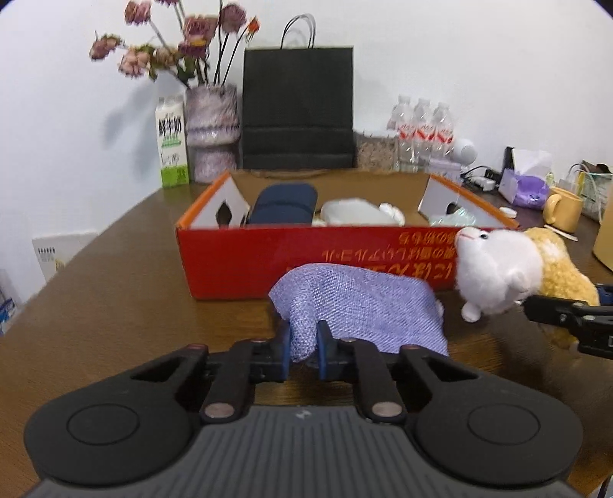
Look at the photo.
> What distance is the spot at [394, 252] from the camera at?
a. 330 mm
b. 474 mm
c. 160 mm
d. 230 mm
d. 230 mm
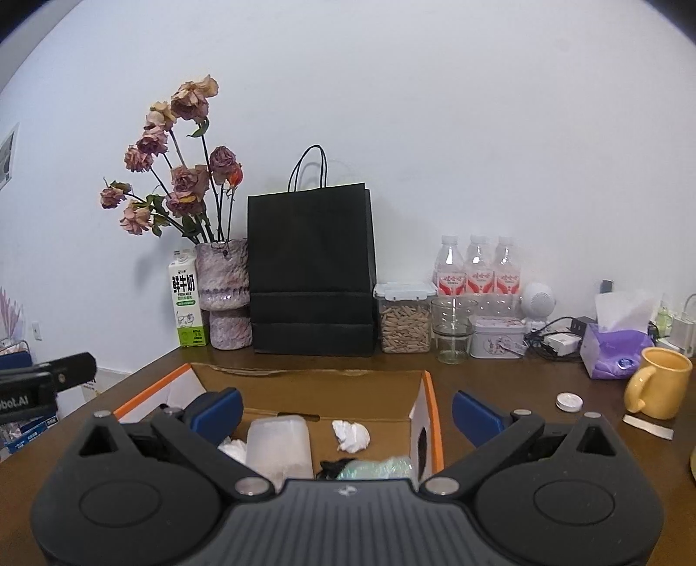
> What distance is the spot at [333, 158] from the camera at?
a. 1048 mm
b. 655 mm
b. 655 mm
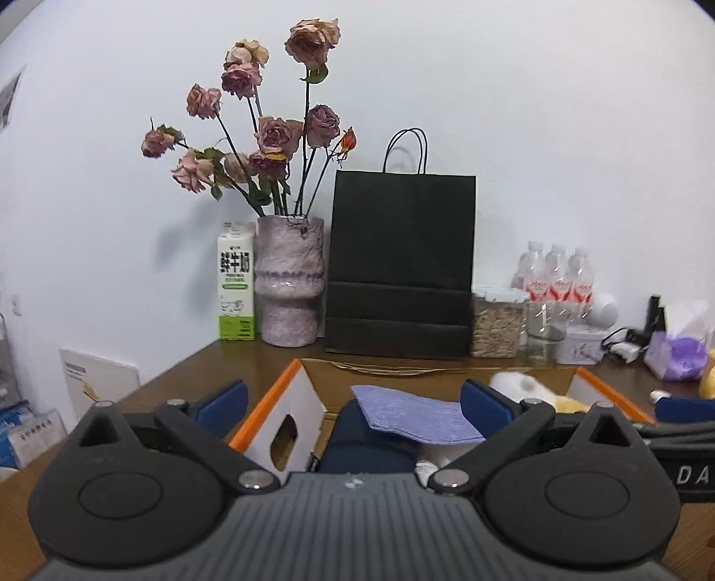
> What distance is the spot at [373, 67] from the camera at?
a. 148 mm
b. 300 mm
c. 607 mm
c. 607 mm
